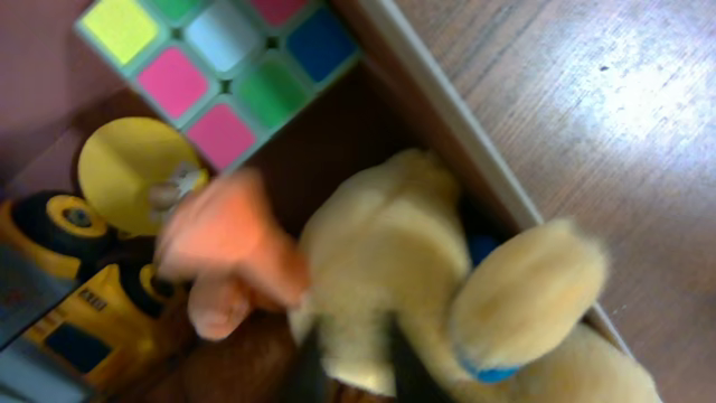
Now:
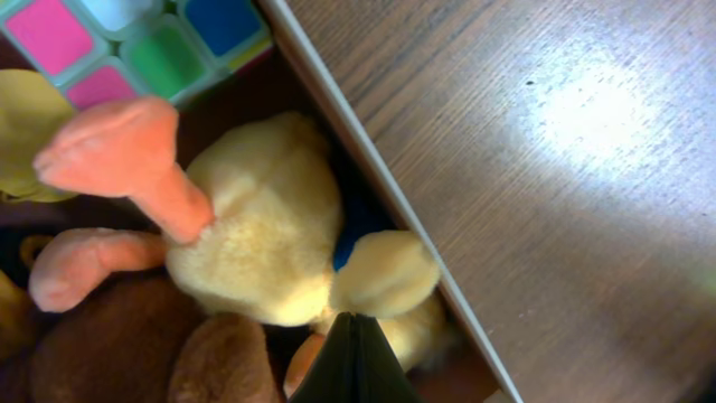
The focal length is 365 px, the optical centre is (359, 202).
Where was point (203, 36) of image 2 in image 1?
[303, 65]
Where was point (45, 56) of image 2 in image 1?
[168, 103]
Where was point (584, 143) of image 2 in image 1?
[669, 124]
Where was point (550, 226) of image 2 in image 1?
[639, 215]
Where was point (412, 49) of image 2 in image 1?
[479, 51]
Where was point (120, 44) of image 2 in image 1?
[230, 82]
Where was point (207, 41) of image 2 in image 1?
[307, 69]
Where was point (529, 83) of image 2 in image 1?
[603, 69]
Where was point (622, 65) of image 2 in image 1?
[707, 36]
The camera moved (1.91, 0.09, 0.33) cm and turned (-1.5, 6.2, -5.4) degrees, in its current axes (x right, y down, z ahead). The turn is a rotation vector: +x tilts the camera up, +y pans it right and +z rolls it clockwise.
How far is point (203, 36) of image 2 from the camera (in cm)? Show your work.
In image 1: (303, 65)
Lens distortion: small
Without the rotation = (303, 65) rotated by (1.5, -6.2, 5.4) degrees = (275, 44)
Disparity in x = 275 − 203 = 72 px
Pixels from centre = 275 − 359 = -84 px
Depth = (focal length × move right − pixels from centre × move ahead) / disparity = (365 × 1.91 − (-84) × 0.33) / 72 = (697.15 − (-27.72)) / 72 = 724.87 / 72 = 10.1 cm
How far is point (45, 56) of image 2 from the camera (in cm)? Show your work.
In image 1: (168, 103)
Lens distortion: small
Without the rotation = (168, 103) rotated by (1.5, -6.2, 5.4) degrees = (124, 65)
Disparity in x = 124 − 45 = 79 px
Pixels from centre = 124 − 359 = -235 px
Depth = (focal length × move right − pixels from centre × move ahead) / disparity = (365 × 1.91 − (-235) × 0.33) / 79 = (697.15 − (-77.55)) / 79 = 774.7 / 79 = 9.8 cm
